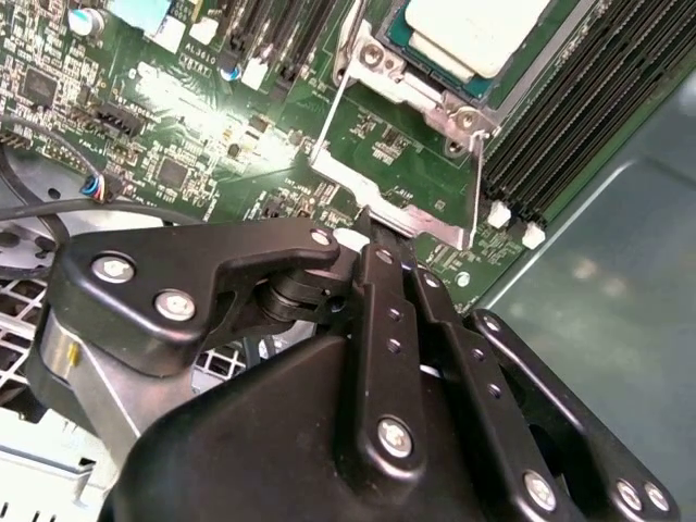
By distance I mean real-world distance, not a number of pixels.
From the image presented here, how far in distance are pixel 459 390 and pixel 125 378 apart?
60mm

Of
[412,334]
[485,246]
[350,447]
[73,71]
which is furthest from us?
[485,246]

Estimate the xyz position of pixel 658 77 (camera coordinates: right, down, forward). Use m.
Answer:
(0.124, -0.072, 0.170)

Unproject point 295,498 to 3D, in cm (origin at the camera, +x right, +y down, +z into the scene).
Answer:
(-0.6, 3.1, 5.5)

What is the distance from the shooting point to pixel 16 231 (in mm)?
221

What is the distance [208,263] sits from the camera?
0.275ft

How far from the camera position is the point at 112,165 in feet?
0.62

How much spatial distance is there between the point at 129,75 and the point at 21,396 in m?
0.13

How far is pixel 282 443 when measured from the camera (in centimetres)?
6.1

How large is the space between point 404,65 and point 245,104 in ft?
0.21

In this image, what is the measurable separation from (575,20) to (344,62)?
0.289 ft

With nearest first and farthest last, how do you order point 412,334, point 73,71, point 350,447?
point 350,447
point 412,334
point 73,71

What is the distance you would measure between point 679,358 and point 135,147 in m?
0.21

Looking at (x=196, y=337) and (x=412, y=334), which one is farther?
(x=412, y=334)

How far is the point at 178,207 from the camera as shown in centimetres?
19.9

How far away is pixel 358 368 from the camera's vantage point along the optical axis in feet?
0.24

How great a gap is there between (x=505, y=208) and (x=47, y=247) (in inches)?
9.06

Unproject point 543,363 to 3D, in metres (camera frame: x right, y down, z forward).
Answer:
(0.052, 0.028, 0.113)

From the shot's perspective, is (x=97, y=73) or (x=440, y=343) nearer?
(x=440, y=343)

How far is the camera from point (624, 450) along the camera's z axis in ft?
0.30

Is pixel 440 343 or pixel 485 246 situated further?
pixel 485 246

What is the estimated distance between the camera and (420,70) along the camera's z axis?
0.17m

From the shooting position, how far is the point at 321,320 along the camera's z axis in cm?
11.6
